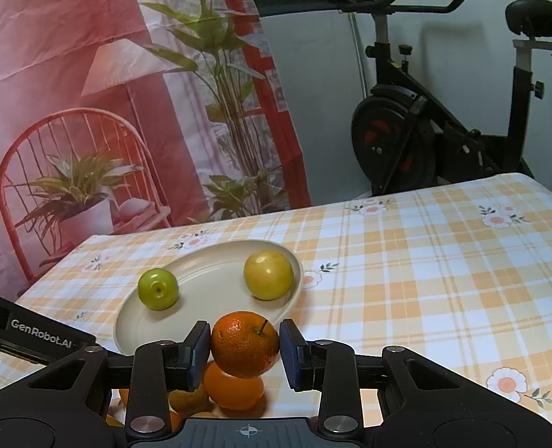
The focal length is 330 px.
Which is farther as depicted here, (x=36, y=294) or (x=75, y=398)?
(x=36, y=294)

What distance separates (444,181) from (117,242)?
120.0 cm

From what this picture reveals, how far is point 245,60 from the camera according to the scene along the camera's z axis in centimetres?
92.3

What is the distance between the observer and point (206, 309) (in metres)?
0.319

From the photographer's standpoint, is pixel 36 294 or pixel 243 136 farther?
pixel 243 136

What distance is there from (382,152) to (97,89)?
3.663 ft

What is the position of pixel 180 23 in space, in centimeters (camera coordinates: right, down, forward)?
(-25.0, -56.6, 76.6)

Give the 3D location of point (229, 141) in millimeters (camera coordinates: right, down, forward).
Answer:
(-132, -244, 940)

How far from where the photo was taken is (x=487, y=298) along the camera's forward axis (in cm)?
22.9

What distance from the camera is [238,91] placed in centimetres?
92.9

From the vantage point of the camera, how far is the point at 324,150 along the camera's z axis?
157.1 centimetres

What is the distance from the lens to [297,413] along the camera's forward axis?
0.191m

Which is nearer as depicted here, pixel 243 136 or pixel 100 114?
pixel 100 114

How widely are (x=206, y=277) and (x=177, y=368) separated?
28.5 cm

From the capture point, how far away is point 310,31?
4.506 feet

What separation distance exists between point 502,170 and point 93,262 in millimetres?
1158

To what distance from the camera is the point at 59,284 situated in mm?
482

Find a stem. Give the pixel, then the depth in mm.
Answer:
[262, 327], 136 mm
